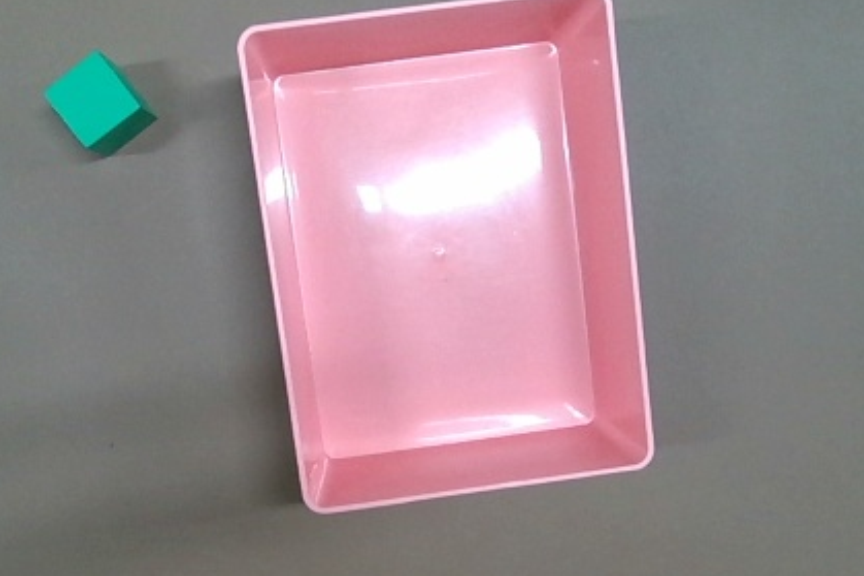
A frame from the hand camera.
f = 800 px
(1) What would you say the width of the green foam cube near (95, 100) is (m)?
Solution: About 0.052 m.
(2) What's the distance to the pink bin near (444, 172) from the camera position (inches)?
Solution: About 24.2 in.
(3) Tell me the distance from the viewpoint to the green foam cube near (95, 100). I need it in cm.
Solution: About 55.2 cm.
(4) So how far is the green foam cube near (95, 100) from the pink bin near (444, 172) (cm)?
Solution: About 25.7 cm.
